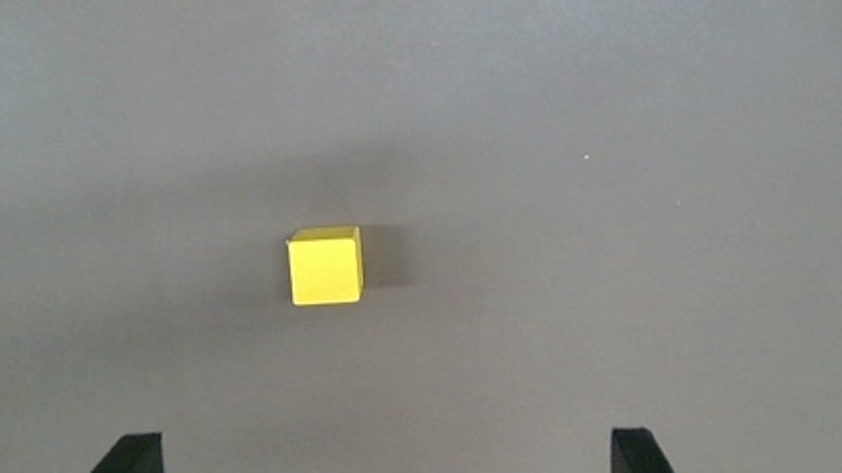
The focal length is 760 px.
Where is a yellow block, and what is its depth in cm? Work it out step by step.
Position in the image: (326, 258)
Edges: (323, 229), (328, 303)
Apparent size = √((328 − 323)² + (303 − 229)²) = 74 px
Real size ≈ 5.6 cm
Depth = focal length × real size / apparent size = 760 × 5.6 / 74 = 57.5 cm
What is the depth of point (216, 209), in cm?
60.5
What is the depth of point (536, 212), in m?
0.599
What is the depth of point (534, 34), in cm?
57.8
